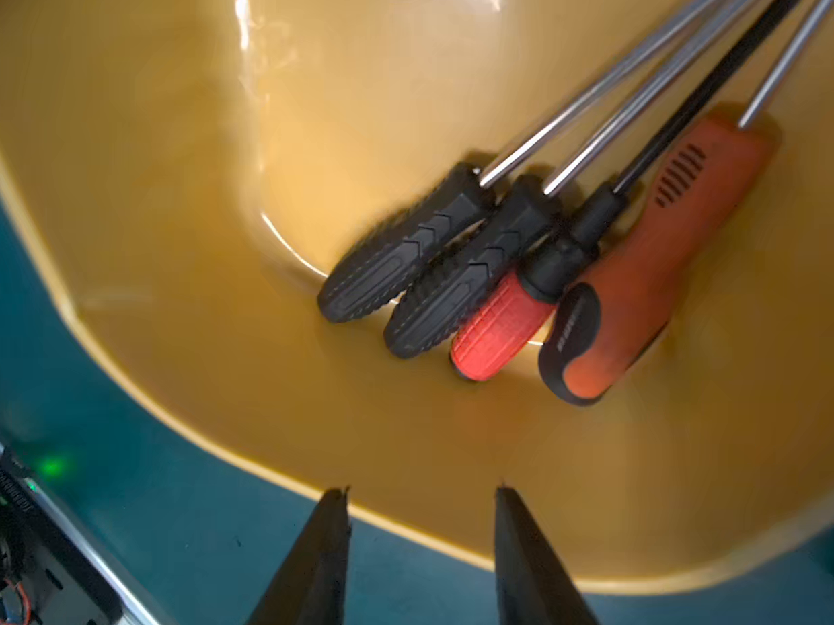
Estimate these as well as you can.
(1) If the smaller red screwdriver near x=499, y=326 and the fat orange screwdriver near x=654, y=276 are sorted by x with reverse=True, which ends up last, the smaller red screwdriver near x=499, y=326 or the fat orange screwdriver near x=654, y=276?
Solution: the smaller red screwdriver
(2) Tap the smaller red screwdriver near x=499, y=326 on its left side, camera view. Does the smaller red screwdriver near x=499, y=326 end up closer or farther, relative to the fat orange screwdriver near x=654, y=276?
Solution: closer
